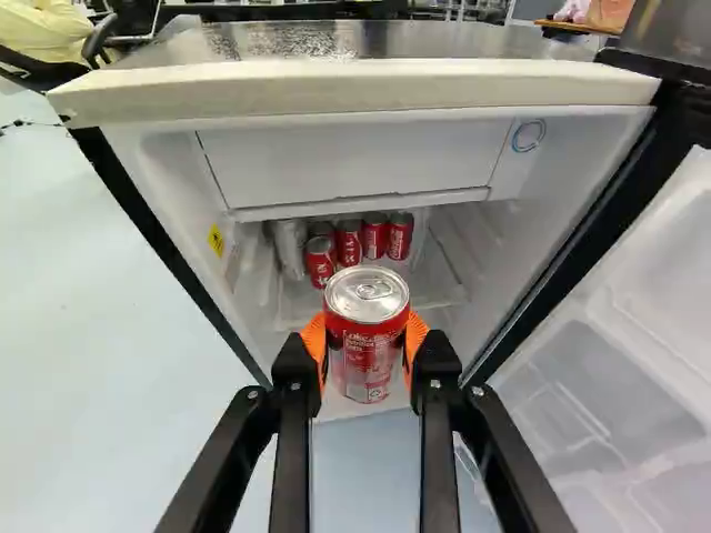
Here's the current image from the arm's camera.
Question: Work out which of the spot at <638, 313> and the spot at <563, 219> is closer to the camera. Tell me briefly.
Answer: The closer one is the spot at <638, 313>.

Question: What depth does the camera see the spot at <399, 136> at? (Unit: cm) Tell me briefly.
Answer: I'd estimate 22.5 cm.

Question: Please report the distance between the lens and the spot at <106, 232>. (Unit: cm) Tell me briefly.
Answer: 130.1 cm from the camera.

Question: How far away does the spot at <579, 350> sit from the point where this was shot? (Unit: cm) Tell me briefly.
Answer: Approximately 28.6 cm.

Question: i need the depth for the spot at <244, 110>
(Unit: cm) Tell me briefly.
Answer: 17.1 cm, roughly.

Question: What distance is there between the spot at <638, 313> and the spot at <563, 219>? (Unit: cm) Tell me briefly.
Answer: About 11.7 cm apart.

